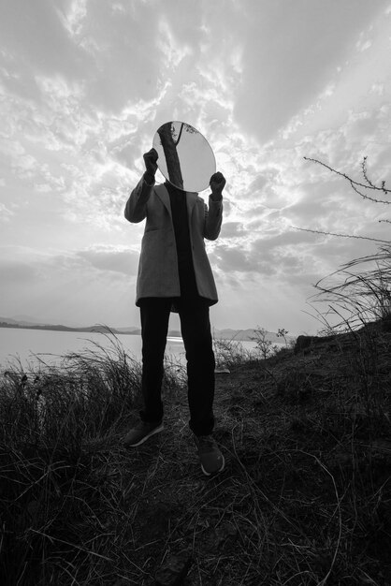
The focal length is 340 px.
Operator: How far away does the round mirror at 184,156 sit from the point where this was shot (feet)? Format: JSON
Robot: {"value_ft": 6.8}
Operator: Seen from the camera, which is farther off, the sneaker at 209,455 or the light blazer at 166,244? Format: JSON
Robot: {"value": "light blazer"}
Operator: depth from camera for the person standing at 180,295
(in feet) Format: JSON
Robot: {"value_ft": 5.3}
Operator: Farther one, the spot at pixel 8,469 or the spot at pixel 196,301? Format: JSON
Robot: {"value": "spot at pixel 196,301"}
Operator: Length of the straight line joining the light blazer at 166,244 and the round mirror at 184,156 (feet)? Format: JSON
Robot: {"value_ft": 2.3}
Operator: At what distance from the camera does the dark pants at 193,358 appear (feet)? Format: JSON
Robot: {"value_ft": 5.3}
